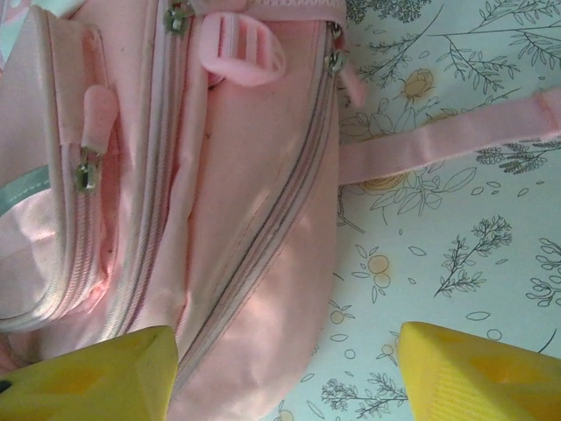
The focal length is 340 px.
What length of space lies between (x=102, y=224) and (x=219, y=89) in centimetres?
7.6

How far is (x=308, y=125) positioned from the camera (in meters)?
0.166

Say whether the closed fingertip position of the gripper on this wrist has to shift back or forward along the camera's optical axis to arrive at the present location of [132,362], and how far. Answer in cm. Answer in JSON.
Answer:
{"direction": "back", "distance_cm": 2.4}

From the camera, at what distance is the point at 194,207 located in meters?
0.141

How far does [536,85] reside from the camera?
18.8 centimetres

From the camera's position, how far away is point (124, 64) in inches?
5.81

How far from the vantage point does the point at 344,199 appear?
0.752 ft

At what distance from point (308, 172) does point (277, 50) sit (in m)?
0.059

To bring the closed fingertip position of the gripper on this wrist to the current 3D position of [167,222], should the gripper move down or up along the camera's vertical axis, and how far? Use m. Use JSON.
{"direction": "up", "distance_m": 0.031}

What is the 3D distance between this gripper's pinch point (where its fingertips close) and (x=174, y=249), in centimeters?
6.3

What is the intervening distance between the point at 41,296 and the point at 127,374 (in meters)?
0.104

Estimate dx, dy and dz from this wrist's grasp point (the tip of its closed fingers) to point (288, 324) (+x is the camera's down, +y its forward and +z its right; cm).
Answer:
(2.2, 7.8, 0.2)

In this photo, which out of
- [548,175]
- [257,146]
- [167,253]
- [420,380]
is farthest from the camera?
[548,175]

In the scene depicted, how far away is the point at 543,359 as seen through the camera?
0.068 metres

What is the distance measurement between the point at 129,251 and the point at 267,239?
0.189ft

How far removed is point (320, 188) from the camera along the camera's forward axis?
17.2 centimetres

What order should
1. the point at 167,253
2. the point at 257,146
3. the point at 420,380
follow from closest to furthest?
the point at 420,380 < the point at 167,253 < the point at 257,146

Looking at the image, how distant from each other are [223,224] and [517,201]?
15.6 centimetres

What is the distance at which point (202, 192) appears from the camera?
0.143 metres

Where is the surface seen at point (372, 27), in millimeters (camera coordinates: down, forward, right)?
(-131, 244, 64)

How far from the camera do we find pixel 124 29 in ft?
0.495

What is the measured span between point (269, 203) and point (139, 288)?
64 mm

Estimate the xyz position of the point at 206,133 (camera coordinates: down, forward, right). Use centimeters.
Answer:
(-3.3, 14.8, -3.3)

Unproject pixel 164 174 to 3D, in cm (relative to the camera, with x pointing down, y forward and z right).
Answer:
(-1.4, 13.6, -4.7)

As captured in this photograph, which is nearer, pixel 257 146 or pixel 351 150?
pixel 257 146

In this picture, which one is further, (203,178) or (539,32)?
(539,32)

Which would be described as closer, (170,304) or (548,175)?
(170,304)
